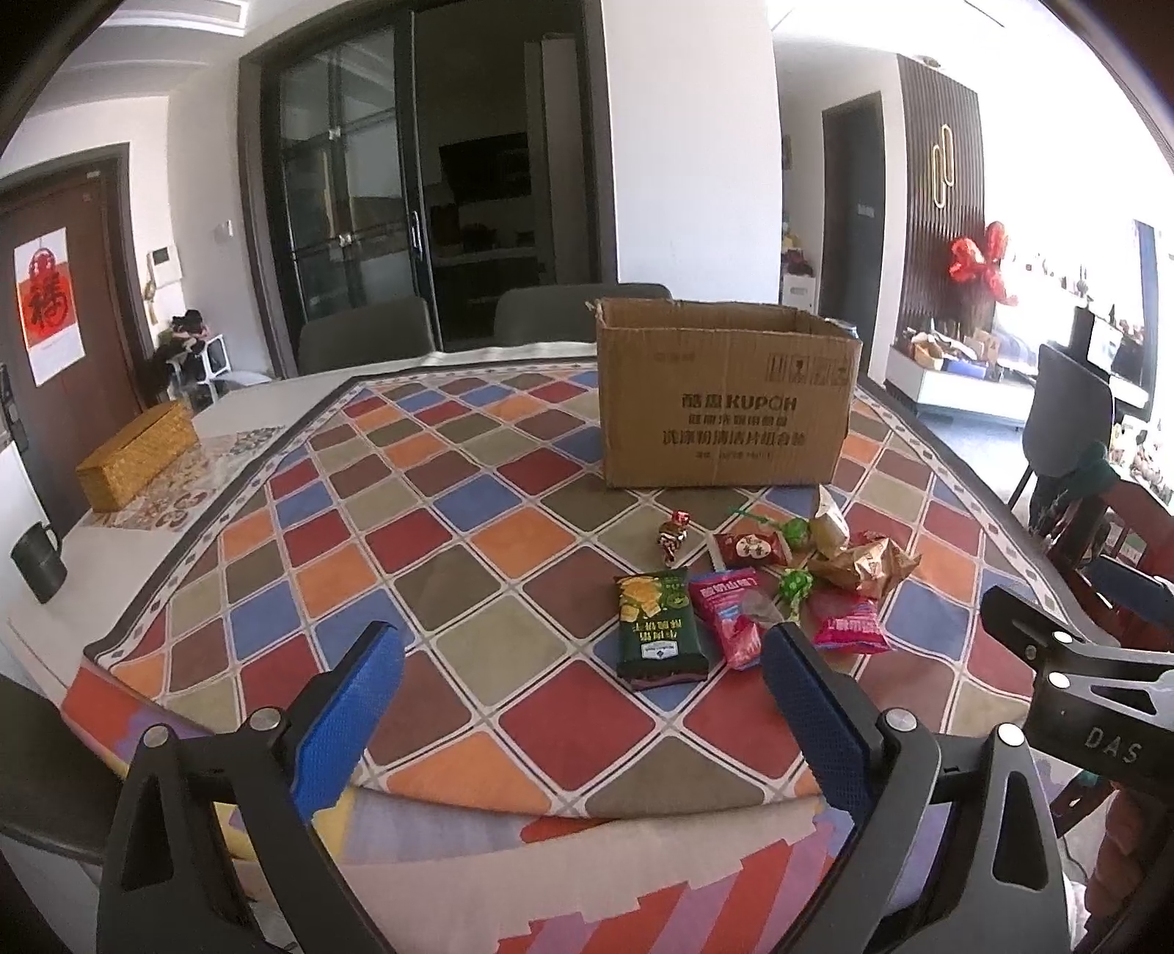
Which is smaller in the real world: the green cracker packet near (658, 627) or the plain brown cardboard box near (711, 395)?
green cracker packet
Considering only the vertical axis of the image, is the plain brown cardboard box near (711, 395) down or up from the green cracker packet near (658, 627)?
up
